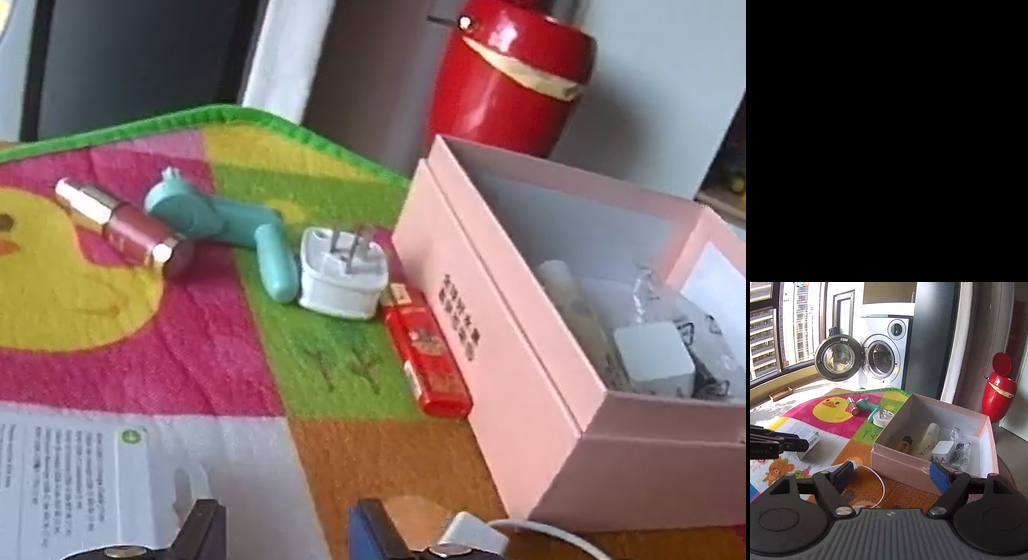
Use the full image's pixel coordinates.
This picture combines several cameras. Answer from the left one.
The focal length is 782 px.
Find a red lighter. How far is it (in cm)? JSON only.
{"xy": [425, 353], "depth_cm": 33.3}
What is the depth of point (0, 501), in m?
0.195
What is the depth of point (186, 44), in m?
1.216
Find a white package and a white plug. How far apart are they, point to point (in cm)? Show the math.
White package: pixel (33, 475), depth: about 20.6 cm
White plug: pixel (342, 277), depth: about 34.4 cm
Gap in the image plane: about 11.4 cm
Depth gap = 34.4 - 20.6 = 13.8 cm
Straight-line distance = sqrt(gap in the image plane^2 + depth gap^2) = sqrt(11.4^2 + 13.8^2) = 17.9 cm
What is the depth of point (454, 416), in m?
0.317
